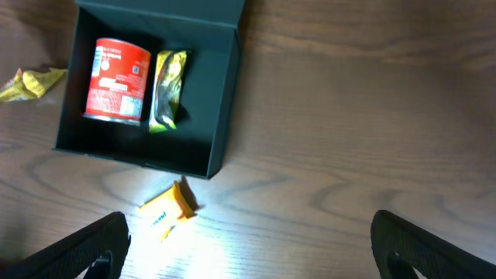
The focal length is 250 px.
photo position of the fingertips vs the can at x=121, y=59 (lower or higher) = lower
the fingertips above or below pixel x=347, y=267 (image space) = above
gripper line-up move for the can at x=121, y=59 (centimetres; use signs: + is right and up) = [-15.6, +3.2]
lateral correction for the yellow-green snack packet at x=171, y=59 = left
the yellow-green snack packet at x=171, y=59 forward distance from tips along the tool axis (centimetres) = 27.5
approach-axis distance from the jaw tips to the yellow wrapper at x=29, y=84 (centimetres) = 28.0
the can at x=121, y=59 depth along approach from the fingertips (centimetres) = 25.1
